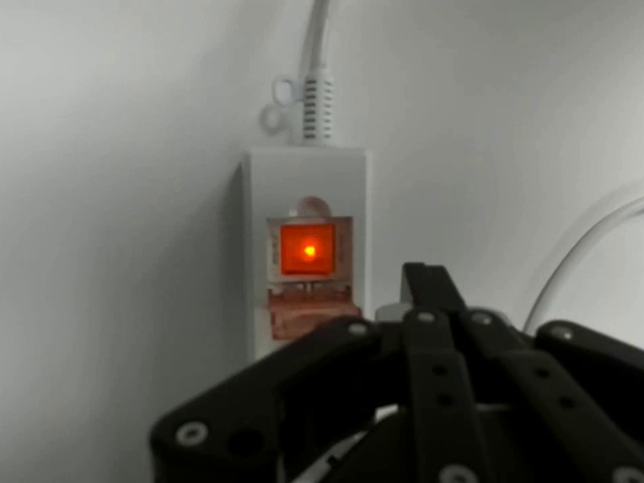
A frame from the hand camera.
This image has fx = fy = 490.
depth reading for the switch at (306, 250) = 7.3 inches
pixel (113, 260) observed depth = 8.4 inches
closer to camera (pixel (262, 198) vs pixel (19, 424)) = Pixel (262, 198)
